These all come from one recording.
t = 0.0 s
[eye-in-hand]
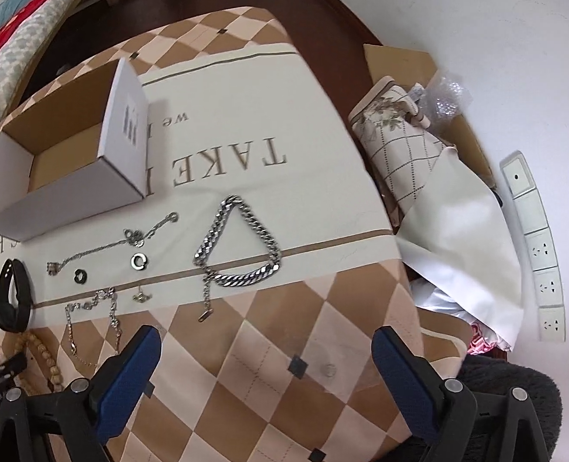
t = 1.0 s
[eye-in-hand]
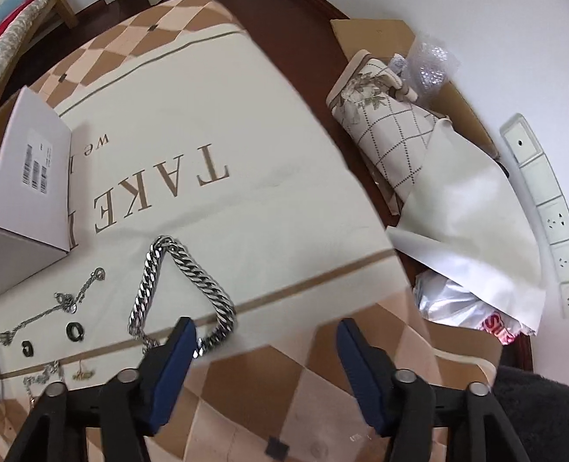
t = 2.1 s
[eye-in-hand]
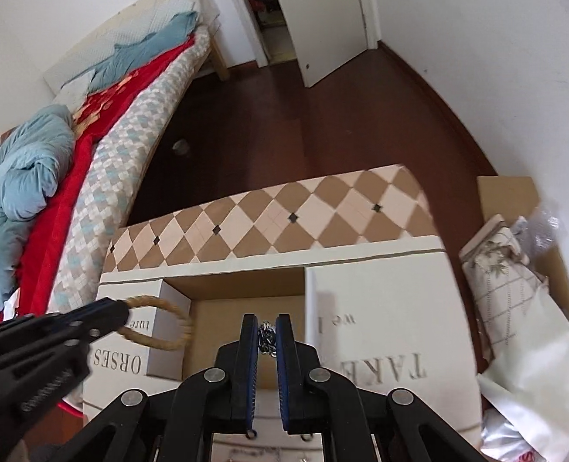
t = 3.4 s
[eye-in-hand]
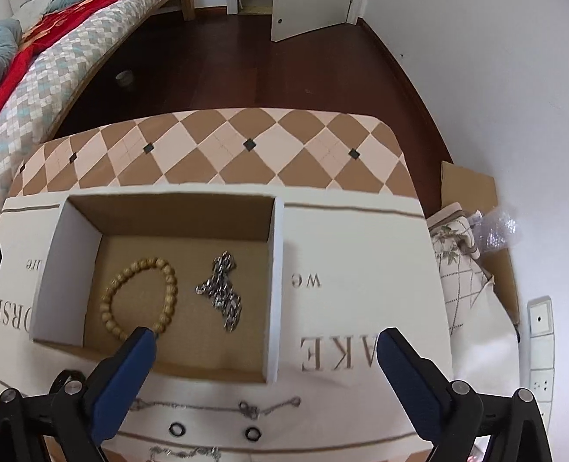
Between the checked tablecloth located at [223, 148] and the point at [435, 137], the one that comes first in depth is the checked tablecloth located at [223, 148].
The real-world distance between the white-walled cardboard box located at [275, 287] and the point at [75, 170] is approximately 29.9 cm.
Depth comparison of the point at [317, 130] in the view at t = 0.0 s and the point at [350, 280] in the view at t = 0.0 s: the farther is the point at [317, 130] in the view at t = 0.0 s.
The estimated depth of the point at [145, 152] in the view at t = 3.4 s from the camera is 27.4 cm.
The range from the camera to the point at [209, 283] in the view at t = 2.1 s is 30.1 cm.
